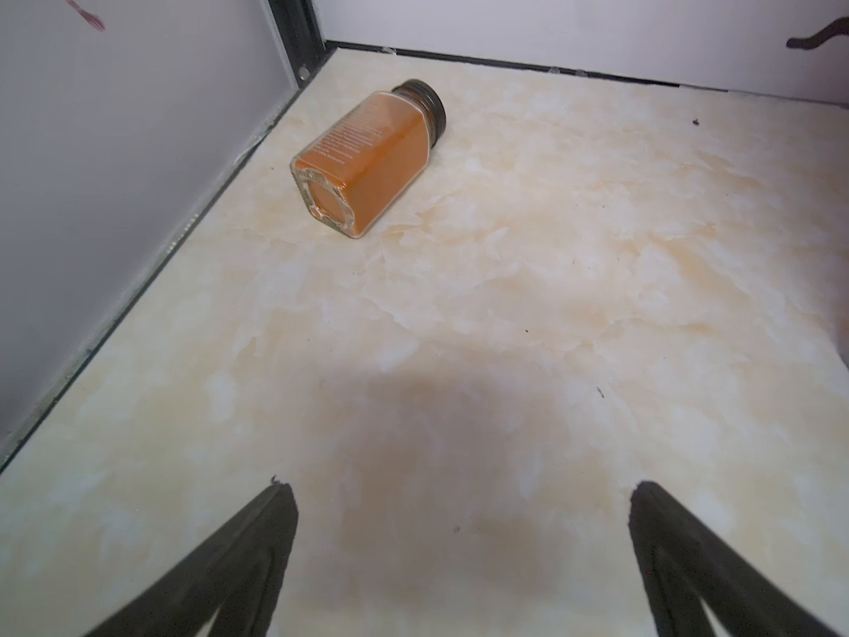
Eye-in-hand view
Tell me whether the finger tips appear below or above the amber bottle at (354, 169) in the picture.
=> Below.
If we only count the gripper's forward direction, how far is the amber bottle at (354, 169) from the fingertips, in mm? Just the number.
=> 150
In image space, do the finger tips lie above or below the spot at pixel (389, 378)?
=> Below.
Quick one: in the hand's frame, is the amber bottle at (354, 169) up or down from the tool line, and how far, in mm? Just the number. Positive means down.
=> -61
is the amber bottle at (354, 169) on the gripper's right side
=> No.
